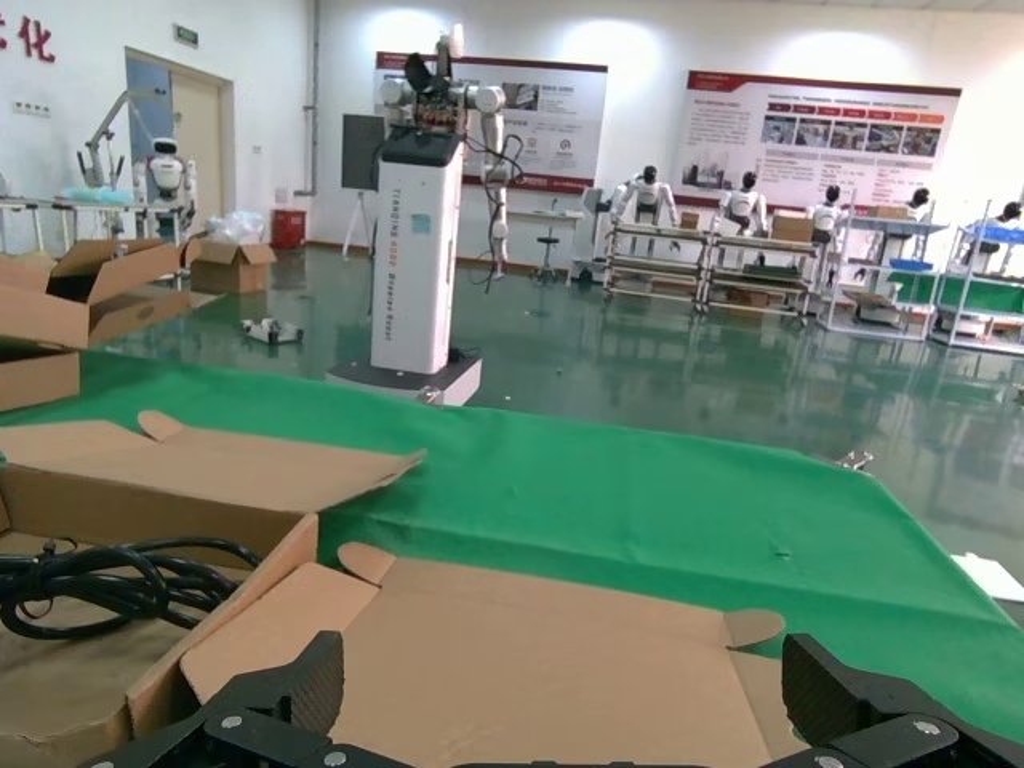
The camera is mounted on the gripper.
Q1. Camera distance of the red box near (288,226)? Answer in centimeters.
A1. Roughly 692.9cm from the viewpoint.

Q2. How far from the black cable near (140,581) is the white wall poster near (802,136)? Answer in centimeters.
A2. 684.7cm

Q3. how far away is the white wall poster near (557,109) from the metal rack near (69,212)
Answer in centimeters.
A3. They're about 443.3cm apart.

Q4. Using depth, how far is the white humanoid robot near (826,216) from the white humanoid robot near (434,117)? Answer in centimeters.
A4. I get 435.0cm.

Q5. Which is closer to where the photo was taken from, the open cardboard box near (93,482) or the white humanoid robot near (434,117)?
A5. The open cardboard box, I think.

